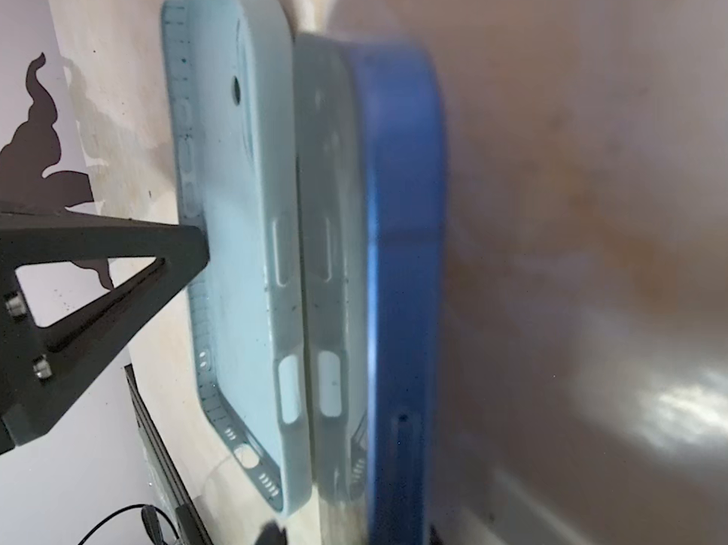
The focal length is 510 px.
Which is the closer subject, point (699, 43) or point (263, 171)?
point (699, 43)

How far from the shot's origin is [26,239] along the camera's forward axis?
5.58 inches

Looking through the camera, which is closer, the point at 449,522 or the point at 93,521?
the point at 449,522

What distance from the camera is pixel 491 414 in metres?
0.093

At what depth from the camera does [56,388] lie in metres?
0.156

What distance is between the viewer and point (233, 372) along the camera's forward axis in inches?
7.80

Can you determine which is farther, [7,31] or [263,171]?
[7,31]

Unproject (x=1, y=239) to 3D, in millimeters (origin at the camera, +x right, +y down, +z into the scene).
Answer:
(-101, -9, 137)

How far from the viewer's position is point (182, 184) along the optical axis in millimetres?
184

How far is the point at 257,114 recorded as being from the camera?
107 millimetres

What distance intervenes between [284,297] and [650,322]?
0.082m

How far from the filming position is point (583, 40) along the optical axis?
6.1 centimetres

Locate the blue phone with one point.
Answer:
[403,302]

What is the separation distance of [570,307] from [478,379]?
0.026 meters

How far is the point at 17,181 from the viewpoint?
480 mm

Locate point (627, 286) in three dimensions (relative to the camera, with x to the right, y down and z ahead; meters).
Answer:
(0.033, 0.002, 0.065)

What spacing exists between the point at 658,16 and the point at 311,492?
14.6 centimetres
